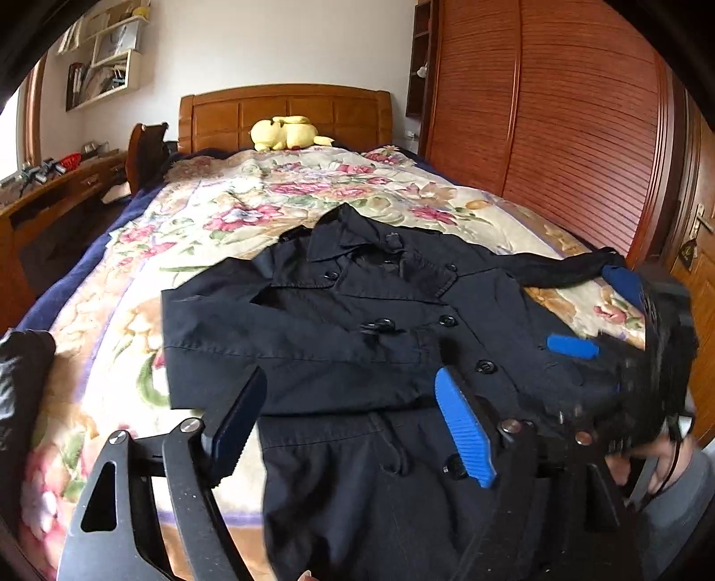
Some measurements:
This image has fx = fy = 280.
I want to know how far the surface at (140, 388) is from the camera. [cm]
22.7 cm
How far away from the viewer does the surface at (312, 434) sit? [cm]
20.5 cm
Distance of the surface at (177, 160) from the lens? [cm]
114.9 cm
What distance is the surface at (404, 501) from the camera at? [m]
0.160 m
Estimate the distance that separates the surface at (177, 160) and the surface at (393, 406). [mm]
1601 mm
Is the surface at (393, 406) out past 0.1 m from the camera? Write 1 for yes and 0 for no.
1
